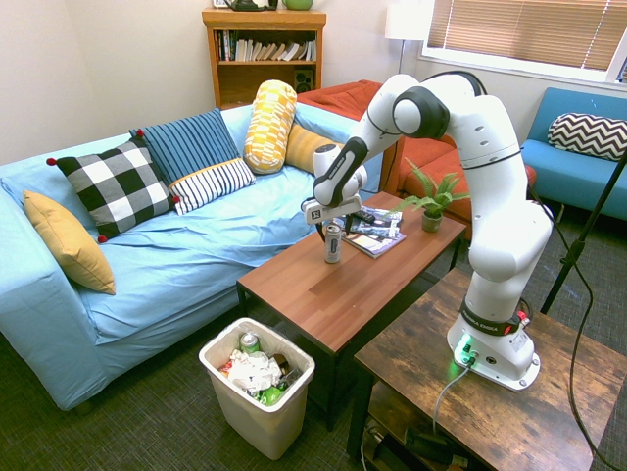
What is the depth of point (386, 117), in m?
0.890
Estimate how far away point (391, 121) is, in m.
0.892
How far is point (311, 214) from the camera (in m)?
1.276
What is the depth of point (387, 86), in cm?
86.8
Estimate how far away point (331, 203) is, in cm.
109.3
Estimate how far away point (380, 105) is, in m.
0.888
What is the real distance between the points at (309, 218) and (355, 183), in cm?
23.1
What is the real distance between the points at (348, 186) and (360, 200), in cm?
20.3
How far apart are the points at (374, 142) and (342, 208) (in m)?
0.382
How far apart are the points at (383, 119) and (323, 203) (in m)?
0.304
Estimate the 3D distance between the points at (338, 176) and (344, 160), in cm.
5.2
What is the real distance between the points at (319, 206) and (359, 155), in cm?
33.5
